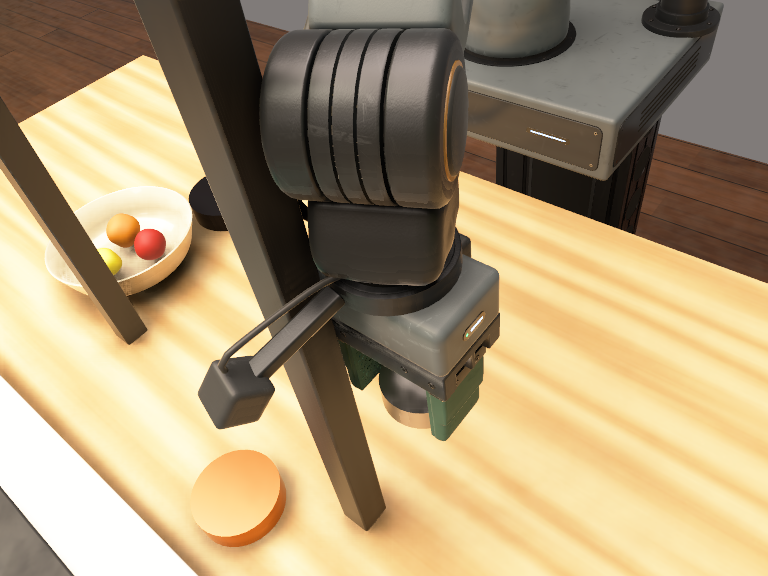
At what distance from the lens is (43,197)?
540 millimetres

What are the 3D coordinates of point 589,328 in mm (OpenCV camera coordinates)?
(202, 40, 618)

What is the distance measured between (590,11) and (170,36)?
2.479 feet

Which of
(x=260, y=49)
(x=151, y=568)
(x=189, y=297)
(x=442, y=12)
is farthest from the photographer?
(x=260, y=49)

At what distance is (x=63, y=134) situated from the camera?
39.70 inches

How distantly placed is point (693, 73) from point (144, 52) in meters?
2.86

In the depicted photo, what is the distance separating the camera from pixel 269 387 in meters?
0.28

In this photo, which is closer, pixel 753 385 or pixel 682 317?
pixel 753 385

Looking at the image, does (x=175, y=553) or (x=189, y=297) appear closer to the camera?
(x=175, y=553)

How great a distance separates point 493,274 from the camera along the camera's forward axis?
307 millimetres

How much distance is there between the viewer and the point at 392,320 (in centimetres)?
30.0

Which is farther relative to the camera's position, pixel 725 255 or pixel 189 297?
pixel 725 255

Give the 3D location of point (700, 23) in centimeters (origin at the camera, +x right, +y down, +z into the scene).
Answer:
(38.0, -31.8, 75.5)

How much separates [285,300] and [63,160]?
810 millimetres

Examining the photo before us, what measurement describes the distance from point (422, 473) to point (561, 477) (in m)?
0.12

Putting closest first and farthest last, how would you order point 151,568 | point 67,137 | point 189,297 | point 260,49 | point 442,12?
point 442,12 < point 151,568 < point 189,297 < point 67,137 < point 260,49

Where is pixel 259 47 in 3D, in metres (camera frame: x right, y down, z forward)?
(-0.580, -1.120, 2.925)

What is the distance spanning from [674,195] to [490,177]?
1.829 feet

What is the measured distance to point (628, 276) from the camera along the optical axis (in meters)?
0.66

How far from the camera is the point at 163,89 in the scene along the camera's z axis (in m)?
1.07

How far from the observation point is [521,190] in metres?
1.21

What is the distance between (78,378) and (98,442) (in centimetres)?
9.1

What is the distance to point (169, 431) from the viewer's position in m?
0.60
